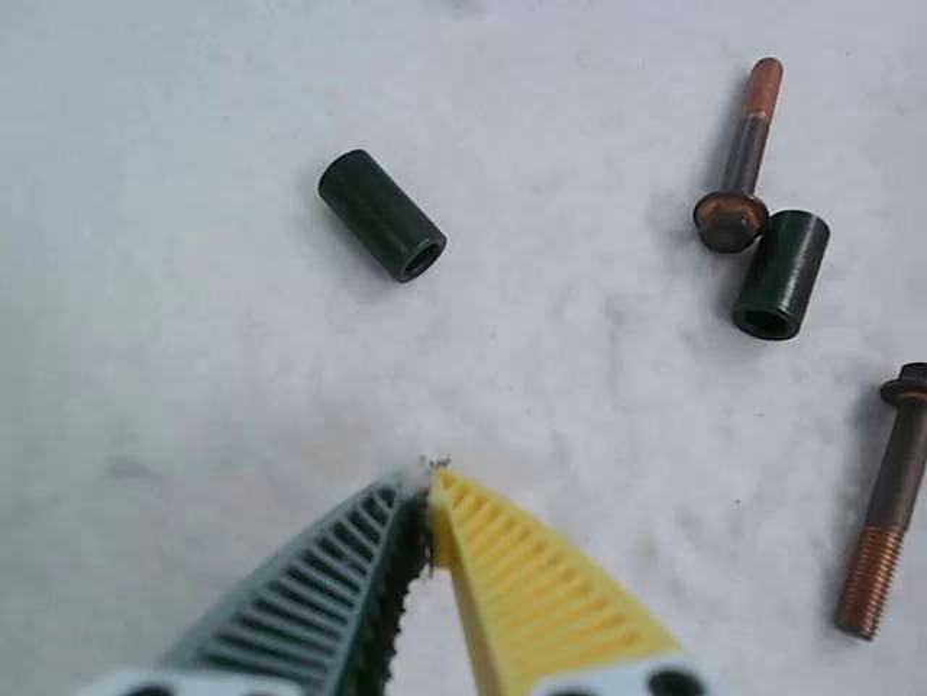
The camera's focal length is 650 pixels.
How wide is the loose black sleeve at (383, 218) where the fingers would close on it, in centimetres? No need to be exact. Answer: The breadth of the loose black sleeve at (383, 218) is about 2 cm.
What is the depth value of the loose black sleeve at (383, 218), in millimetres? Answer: The distance between the lens and the loose black sleeve at (383, 218) is 175 mm.
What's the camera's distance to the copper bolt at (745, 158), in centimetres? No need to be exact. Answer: From the lens, the copper bolt at (745, 158) is about 20 cm away.
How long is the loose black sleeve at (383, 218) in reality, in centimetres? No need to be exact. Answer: Along its longest axis, the loose black sleeve at (383, 218) measures 4 cm.
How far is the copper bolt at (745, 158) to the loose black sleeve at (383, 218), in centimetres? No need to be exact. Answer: The distance separating the copper bolt at (745, 158) and the loose black sleeve at (383, 218) is roughly 11 cm.
